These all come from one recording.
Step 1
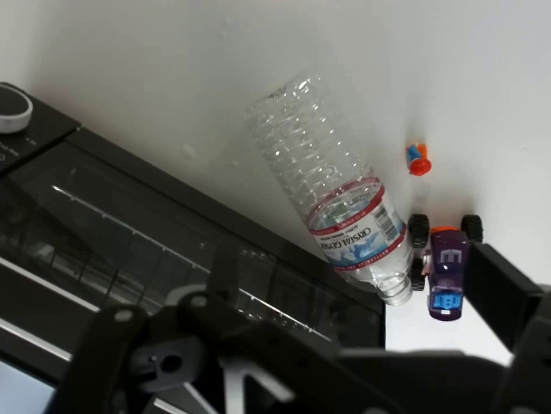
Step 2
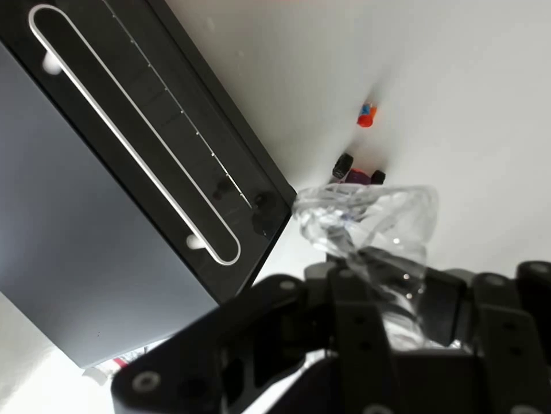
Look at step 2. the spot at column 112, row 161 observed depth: 30.2 centimetres
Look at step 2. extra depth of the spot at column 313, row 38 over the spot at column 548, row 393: 34.9 centimetres
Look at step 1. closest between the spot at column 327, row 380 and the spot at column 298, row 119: the spot at column 327, row 380
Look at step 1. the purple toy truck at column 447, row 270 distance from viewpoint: 31.4 centimetres
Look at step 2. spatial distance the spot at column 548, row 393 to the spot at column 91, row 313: 38.1 centimetres
